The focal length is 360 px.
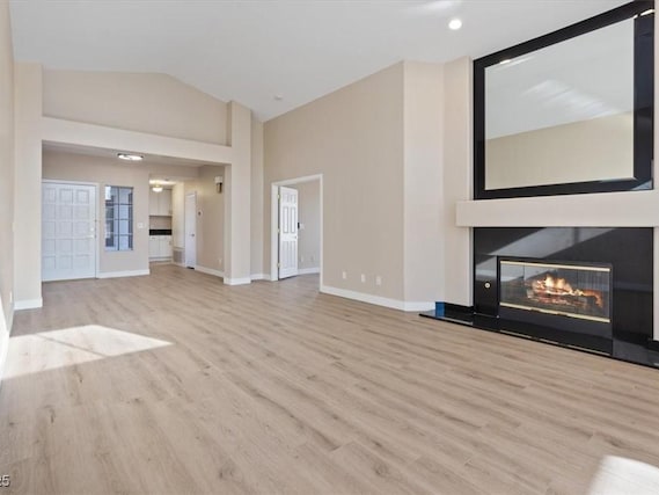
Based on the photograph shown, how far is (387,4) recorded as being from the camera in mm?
4097

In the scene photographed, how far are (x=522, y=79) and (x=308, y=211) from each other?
575 centimetres

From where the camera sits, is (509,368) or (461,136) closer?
(509,368)

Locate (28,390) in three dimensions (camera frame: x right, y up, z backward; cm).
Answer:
(-212, -100, -244)

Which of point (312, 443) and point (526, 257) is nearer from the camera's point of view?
point (312, 443)

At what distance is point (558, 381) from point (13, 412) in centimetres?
371

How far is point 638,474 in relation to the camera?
68.8 inches

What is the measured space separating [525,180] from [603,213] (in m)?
0.93

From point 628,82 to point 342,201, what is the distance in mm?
3728

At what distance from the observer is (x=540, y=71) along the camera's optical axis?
14.4 ft

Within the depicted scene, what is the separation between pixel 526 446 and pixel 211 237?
7.91m

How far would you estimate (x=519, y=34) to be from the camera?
4340mm

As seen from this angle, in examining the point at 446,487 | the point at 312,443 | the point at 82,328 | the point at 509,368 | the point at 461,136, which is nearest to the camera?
the point at 446,487

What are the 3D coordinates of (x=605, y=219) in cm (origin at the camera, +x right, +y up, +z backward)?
(280, 28, -377)

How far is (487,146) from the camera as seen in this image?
15.8 feet

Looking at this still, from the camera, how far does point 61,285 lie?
22.3 ft

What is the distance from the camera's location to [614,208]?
12.2 feet

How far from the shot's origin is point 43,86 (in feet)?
17.6

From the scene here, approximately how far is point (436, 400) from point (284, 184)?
19.3 ft

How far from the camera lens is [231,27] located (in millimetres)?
4928

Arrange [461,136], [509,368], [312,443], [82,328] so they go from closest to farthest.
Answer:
[312,443]
[509,368]
[82,328]
[461,136]

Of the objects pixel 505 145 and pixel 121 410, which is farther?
pixel 505 145

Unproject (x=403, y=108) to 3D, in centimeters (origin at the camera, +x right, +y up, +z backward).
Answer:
(103, 195, -509)
